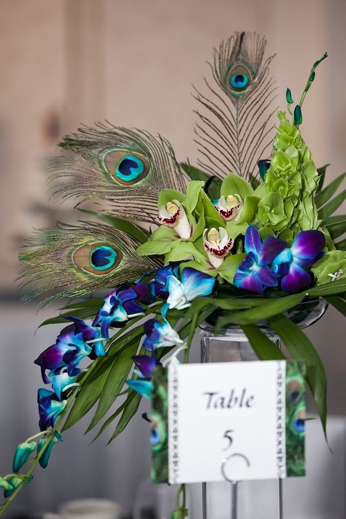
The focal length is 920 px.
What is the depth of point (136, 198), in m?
1.308
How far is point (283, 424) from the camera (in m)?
0.990
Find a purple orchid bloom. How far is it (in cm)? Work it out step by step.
Pixel: (258, 262)
Endpoints: (251, 291), (257, 229)
Size in the image = √((257 − 251)² + (291 − 229)²) = 62 px
True size ≈ 7.2 cm
Distance = focal length × true size ÷ size in the image = 920 × 7.2 ÷ 62 = 106.8 cm
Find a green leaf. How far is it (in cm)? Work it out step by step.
Pixel: (307, 356)
Endpoints: (281, 315), (325, 434)
Size in the image = √((325 − 281)² + (434 − 315)²) = 127 px
True size ≈ 14.2 cm
Distance = focal length × true size ÷ size in the image = 920 × 14.2 ÷ 127 = 102.9 cm
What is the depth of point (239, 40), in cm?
135.0
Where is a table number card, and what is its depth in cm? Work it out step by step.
Pixel: (228, 421)
Endpoints: (152, 430), (304, 412)
Size in the image = √((304 − 152)² + (430 − 412)²) = 153 px
True size ≈ 16.5 cm
Distance = focal length × true size ÷ size in the image = 920 × 16.5 ÷ 153 = 99.2 cm
